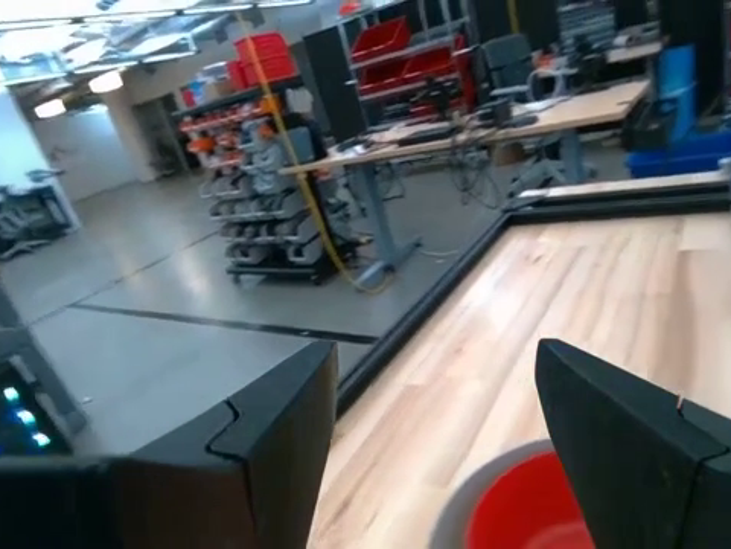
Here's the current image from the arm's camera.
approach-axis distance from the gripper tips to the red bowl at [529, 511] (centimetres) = 11.2
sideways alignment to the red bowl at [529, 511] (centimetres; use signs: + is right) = +6.3
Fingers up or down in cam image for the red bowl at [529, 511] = down
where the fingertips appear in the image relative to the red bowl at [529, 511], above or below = above
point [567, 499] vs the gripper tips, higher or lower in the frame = lower
